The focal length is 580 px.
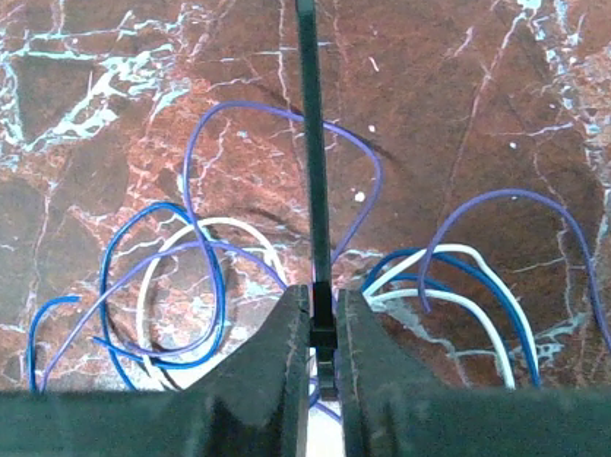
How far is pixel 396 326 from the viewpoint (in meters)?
0.197

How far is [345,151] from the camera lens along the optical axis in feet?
0.676

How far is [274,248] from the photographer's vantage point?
21.2 centimetres

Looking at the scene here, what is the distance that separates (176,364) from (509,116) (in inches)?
5.95

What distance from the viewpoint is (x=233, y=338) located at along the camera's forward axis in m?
0.214

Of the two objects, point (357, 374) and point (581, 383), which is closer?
point (357, 374)

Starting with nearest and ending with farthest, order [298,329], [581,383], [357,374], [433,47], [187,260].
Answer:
[357,374], [298,329], [581,383], [433,47], [187,260]

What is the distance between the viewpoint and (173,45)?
0.753 ft

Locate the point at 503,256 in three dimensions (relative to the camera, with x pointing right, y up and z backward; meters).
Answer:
(0.066, -0.009, -0.188)

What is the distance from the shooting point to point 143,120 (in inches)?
9.10

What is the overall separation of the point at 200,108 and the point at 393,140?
7.7 centimetres

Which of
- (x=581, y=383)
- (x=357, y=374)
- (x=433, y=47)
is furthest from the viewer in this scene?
(x=433, y=47)

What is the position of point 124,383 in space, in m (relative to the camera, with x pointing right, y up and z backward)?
(-0.070, -0.060, -0.226)

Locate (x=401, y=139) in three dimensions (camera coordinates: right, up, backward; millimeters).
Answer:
(34, 31, -200)

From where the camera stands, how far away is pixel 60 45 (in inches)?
9.65

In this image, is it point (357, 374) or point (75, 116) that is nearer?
point (357, 374)

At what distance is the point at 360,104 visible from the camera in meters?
0.206

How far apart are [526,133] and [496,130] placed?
1.0cm

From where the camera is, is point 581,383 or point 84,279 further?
point 84,279

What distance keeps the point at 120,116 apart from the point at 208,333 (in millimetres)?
95

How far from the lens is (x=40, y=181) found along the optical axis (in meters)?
0.244

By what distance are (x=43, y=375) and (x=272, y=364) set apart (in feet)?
0.595
